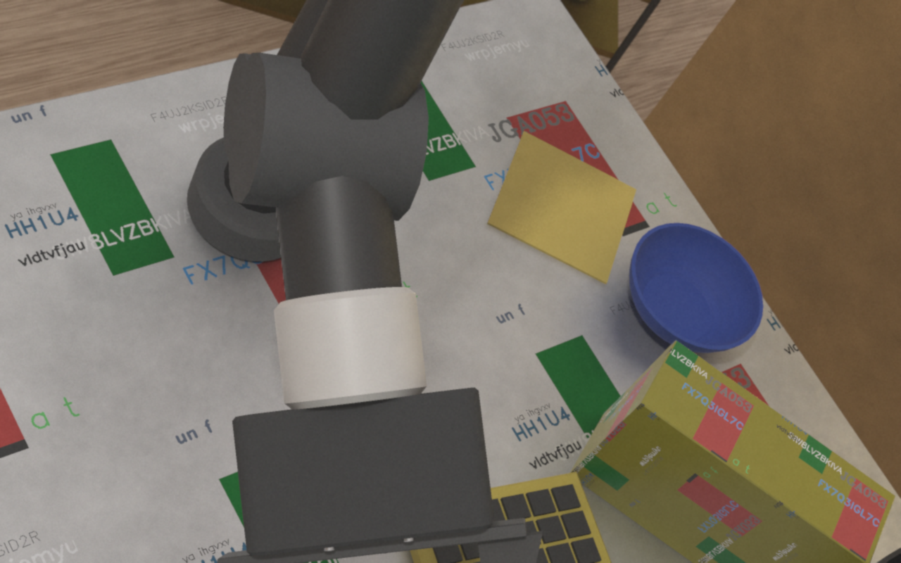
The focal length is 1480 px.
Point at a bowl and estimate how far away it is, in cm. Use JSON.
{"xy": [695, 288], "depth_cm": 112.7}
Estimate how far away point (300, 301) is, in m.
0.625
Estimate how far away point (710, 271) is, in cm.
112.7
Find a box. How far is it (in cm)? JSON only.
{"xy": [728, 473], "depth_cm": 92.2}
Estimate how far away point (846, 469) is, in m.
0.949
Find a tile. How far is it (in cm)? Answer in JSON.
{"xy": [563, 207], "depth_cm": 112.5}
